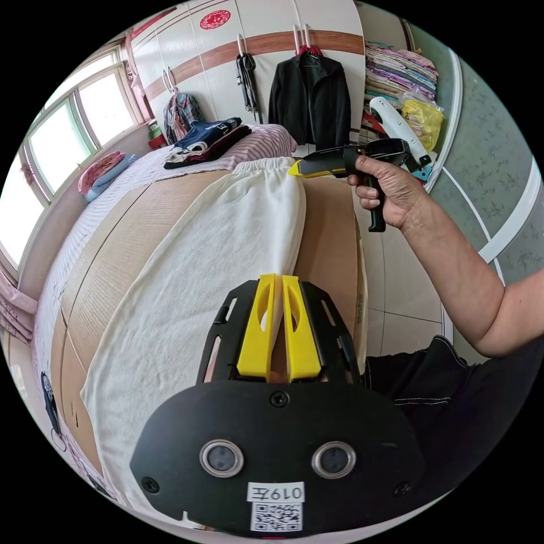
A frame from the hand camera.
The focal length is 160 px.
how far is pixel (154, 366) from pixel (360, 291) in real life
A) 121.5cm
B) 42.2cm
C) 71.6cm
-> B
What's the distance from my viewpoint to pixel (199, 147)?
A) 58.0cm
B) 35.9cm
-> A
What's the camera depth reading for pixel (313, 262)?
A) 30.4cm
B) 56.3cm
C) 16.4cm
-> A
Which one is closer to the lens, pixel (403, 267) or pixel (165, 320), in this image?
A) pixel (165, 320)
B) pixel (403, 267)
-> A
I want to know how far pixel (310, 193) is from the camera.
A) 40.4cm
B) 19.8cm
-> A
